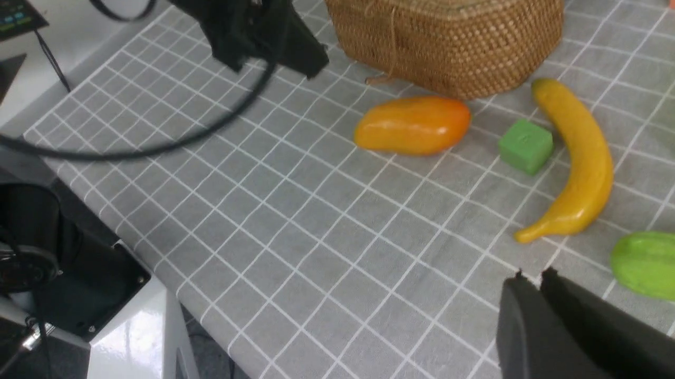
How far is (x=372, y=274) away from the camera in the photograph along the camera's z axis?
0.45 m

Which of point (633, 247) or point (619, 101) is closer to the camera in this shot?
point (633, 247)

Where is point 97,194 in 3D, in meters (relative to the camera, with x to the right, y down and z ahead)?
(-0.332, -0.005, 0.637)

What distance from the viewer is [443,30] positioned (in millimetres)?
450

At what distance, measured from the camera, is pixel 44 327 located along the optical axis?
1.486 feet

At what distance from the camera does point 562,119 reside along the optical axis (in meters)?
0.45

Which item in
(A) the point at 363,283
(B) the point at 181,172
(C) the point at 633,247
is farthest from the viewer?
(B) the point at 181,172

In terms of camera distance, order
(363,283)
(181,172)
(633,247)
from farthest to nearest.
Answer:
(181,172)
(363,283)
(633,247)

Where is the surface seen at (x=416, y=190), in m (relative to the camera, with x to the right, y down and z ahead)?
(0.070, -0.008, 0.487)

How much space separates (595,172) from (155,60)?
667 millimetres

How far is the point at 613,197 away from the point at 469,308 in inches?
6.37

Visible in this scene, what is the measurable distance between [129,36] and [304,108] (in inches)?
18.65

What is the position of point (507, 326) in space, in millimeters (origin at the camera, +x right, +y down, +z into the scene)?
(32, 26, 96)

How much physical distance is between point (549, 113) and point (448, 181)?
0.377 ft

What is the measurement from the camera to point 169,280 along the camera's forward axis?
0.52 metres

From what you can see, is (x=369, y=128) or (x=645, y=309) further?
(x=369, y=128)

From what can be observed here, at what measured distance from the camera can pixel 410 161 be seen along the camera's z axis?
50.9cm

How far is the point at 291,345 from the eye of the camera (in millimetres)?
437

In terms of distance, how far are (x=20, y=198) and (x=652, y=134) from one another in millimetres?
567

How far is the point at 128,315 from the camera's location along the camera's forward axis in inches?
20.37

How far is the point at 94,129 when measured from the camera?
0.72 m

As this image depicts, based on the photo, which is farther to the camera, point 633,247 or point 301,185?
point 301,185

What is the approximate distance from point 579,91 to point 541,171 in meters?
0.11
